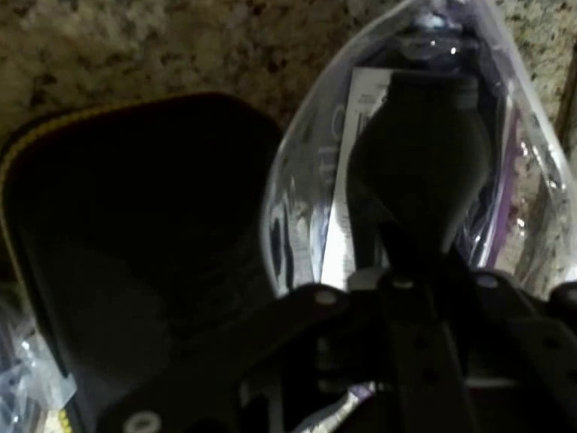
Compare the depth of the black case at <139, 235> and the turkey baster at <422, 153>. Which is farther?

the black case

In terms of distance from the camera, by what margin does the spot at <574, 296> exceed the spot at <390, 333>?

The spot at <574, 296> sits 20 millimetres further back.

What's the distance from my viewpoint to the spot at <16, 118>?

I'd say 201 millimetres.

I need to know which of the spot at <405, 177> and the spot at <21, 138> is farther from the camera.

Farther: the spot at <21, 138>

